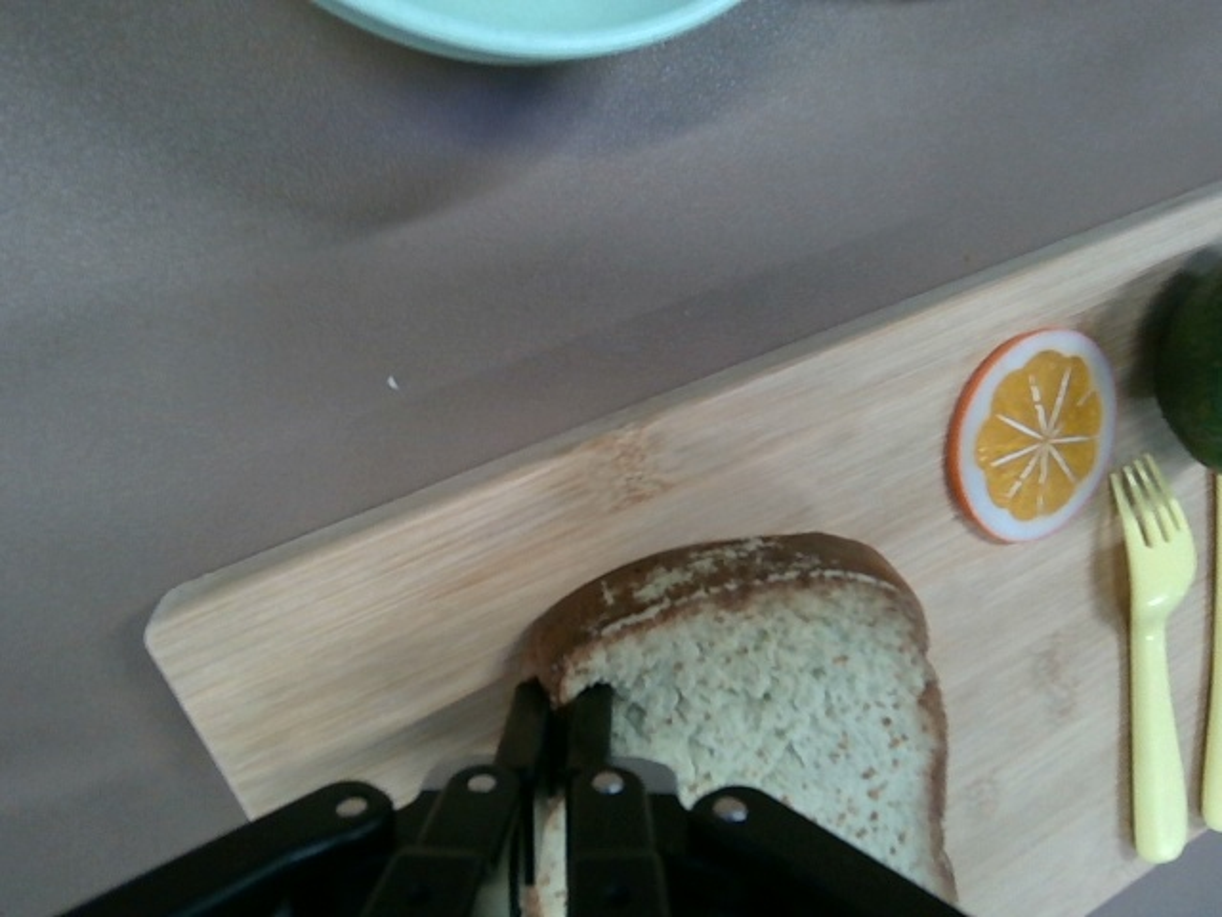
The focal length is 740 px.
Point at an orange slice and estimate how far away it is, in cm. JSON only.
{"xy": [1033, 428], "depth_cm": 19.4}
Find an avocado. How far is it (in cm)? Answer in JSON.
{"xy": [1190, 348], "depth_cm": 18.3}
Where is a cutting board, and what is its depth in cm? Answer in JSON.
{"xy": [346, 654], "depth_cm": 15.0}
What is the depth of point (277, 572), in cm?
14.3
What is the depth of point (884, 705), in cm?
16.9
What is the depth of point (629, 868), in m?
0.091
